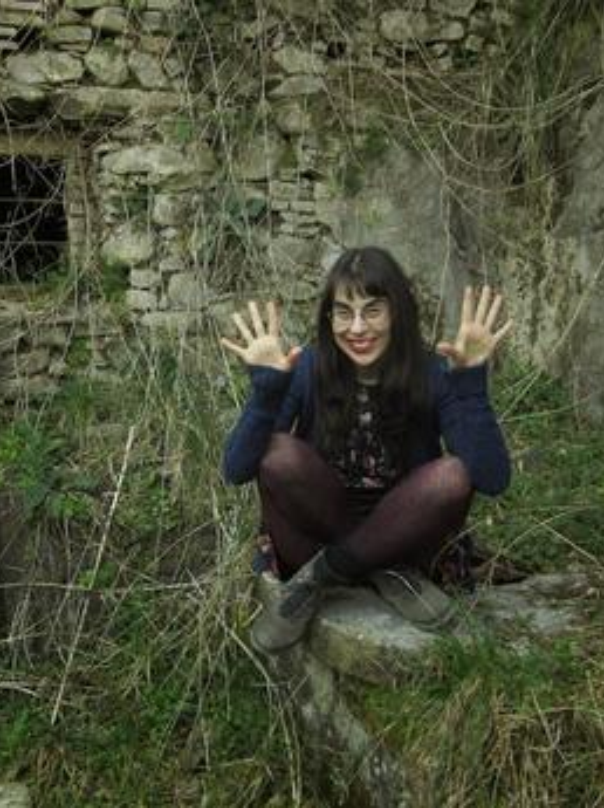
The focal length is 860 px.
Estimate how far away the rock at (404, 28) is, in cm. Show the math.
Edges: (379, 26), (429, 26)
Actual span ≈ 25.2 cm
Span in the image = 429 − 379 = 50 px
Depth = focal length × actual span / span in the image = 860 × 25.2 / 50 = 433.4 cm
